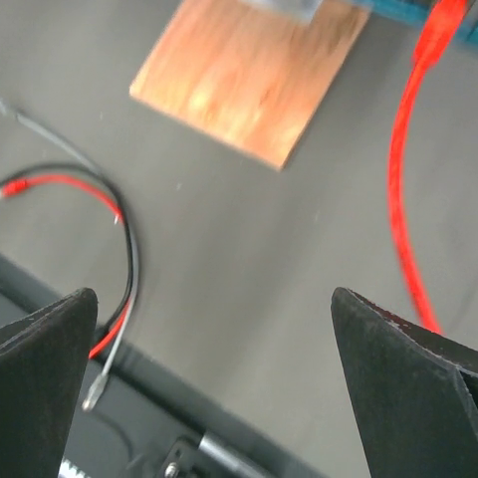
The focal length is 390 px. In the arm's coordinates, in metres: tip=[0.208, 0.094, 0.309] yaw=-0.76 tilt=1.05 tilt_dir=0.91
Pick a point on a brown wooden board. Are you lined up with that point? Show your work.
Brown wooden board: pixel (240, 72)
Spot straight below the gripper: (260, 305)
Gap right in the image ≈ -0.020 m
Gap up in the image ≈ 0.283 m
Image right, in the arm's axes = (cos(yaw), sin(yaw)) = (cos(-0.76), sin(-0.76)) = (0.725, -0.689)
Image up, in the arm's axes = (-sin(yaw), cos(yaw)) = (0.689, 0.725)
Move = gap right · image right + gap up · image up = -0.020 · (0.725, -0.689) + 0.283 · (0.689, 0.725) = (0.180, 0.219) m
Goal = tip + move = (0.208, 0.094) + (0.180, 0.219) = (0.388, 0.313) m
Distance to move = √(0.180² + 0.219²) = 0.283 m
Lined up (within 0.02 m)? 0.283 ≥ 0.02, so no
